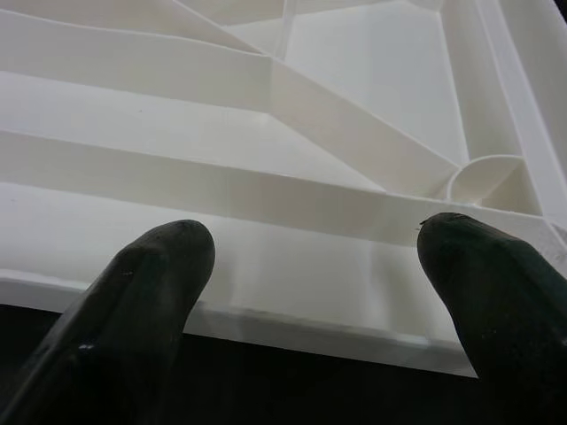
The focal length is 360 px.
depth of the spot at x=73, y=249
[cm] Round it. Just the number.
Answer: 14
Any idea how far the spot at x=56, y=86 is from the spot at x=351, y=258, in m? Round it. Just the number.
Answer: 0.16
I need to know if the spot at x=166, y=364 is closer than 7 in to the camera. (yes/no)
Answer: Yes.
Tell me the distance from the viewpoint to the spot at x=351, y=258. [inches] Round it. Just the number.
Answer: 6
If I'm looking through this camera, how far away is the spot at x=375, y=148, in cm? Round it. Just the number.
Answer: 16
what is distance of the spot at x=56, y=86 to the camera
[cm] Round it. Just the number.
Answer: 17
